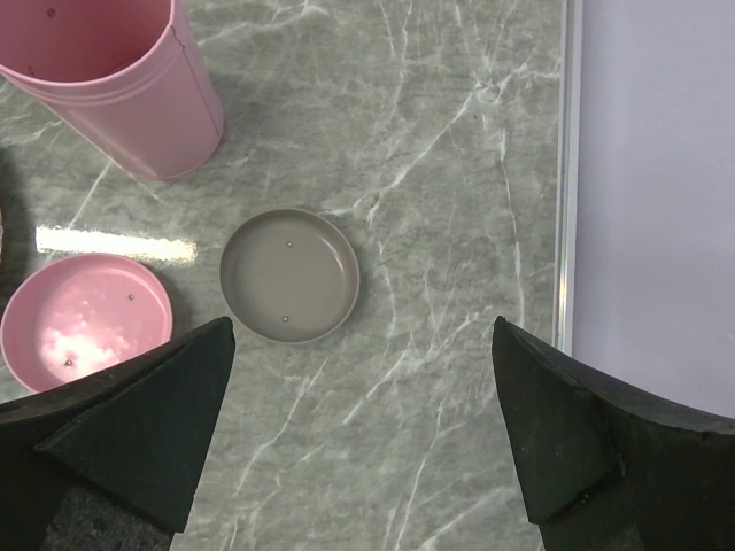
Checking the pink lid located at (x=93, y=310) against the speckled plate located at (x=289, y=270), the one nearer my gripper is the speckled plate.
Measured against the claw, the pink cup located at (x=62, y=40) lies left.
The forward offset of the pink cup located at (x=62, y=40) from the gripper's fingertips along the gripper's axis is 237 millimetres.
